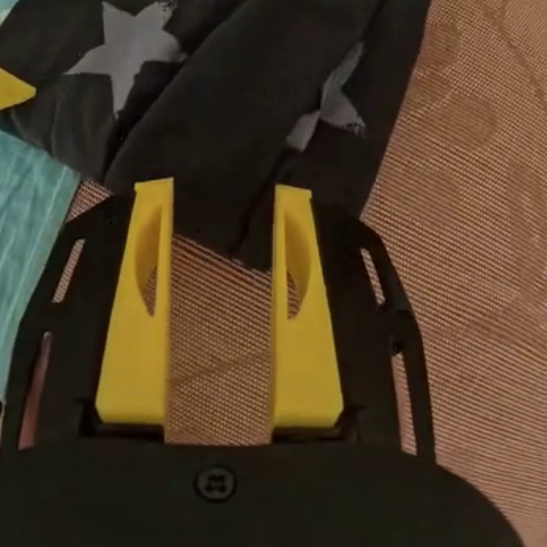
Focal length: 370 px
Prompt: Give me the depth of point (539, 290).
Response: Around 22.6 cm.

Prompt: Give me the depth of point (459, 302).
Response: Around 22.9 cm.

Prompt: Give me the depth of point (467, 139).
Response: Around 21.5 cm.

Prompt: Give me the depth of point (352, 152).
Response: Around 20.3 cm.

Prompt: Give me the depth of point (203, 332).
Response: Around 23.1 cm.

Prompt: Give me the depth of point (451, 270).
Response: Around 22.7 cm.

